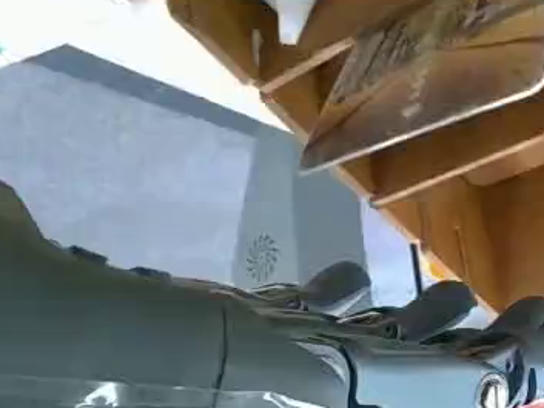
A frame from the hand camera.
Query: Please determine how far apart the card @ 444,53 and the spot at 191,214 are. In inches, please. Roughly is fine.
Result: 94 in
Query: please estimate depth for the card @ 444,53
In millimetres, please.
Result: 123 mm
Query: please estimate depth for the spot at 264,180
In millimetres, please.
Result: 1401 mm
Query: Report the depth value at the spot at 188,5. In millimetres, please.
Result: 166 mm
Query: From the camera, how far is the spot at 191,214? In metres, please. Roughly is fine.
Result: 2.50 m
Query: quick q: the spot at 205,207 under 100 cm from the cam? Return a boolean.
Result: false
